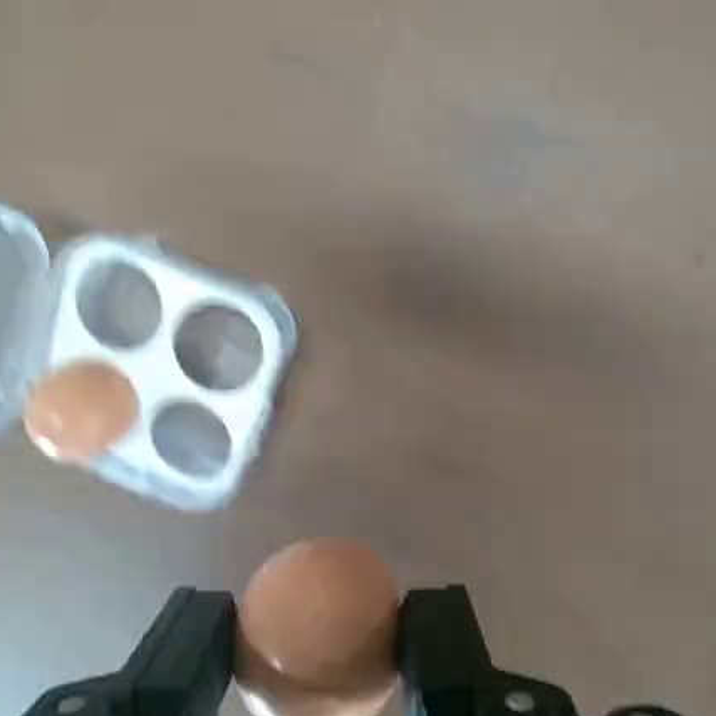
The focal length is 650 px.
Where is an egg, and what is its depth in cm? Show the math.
Pixel: (83, 406)
Endpoints: (40, 449), (118, 371)
Size in the image = √((118 − 40)² + (449 − 371)²) = 110 px
Real size ≈ 4.5 cm
Depth = focal length × real size / size in the image = 650 × 4.5 / 110 = 26.6 cm
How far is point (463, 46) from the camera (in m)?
0.249
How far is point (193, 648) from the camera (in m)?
0.111
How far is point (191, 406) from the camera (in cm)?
29.3
